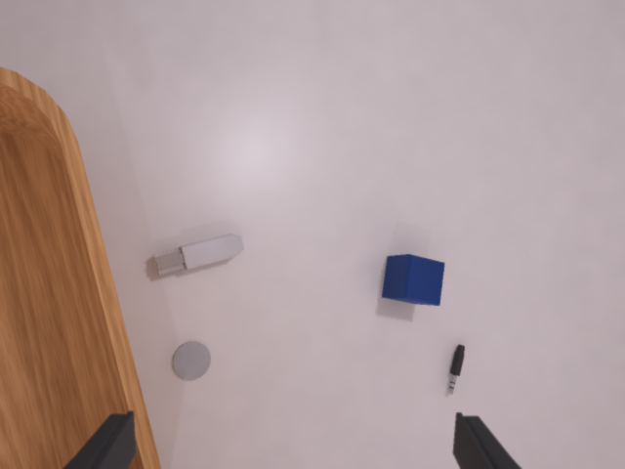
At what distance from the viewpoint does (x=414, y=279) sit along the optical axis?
31.5cm

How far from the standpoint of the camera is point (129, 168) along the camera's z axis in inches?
10.98

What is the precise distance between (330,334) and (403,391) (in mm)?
69

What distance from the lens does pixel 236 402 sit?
291 millimetres

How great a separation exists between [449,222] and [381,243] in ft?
0.205

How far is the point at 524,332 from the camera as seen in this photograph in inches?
15.20

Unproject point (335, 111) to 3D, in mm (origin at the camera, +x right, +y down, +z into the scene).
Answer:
(16, -84, 336)

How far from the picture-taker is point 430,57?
373 mm

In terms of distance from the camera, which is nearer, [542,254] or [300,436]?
[300,436]

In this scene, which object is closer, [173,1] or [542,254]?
[173,1]

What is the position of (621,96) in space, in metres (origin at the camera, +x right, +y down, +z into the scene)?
(0.291, -0.130, 0.460)

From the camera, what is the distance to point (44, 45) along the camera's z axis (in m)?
0.267

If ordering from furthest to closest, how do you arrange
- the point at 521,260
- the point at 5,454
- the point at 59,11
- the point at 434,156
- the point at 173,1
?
the point at 521,260 > the point at 434,156 > the point at 173,1 > the point at 59,11 > the point at 5,454

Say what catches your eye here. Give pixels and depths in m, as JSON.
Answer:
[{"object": "plug", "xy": [198, 253], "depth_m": 0.278}, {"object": "block", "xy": [413, 279], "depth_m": 0.314}, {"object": "coin", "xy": [191, 361], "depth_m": 0.281}]

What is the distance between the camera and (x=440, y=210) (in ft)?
1.194

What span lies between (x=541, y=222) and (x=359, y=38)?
0.689 feet

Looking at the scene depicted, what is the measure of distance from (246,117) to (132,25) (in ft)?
0.274

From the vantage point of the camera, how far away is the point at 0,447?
240mm
